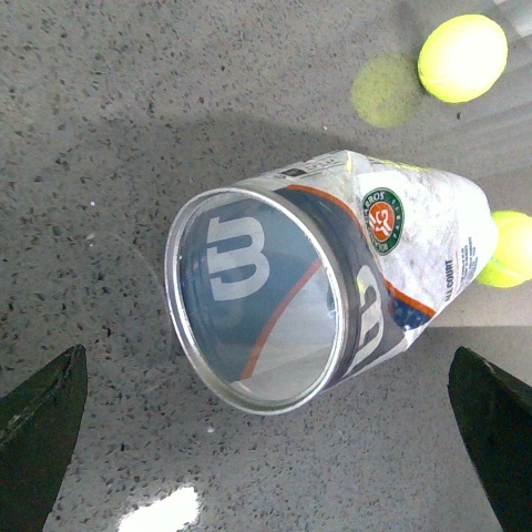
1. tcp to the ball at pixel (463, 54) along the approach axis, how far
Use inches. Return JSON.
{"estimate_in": 12.2}
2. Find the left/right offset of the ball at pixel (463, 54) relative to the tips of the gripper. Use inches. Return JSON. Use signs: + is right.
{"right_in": 7.2}
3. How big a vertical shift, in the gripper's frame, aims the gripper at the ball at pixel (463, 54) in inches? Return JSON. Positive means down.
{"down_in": -1.8}
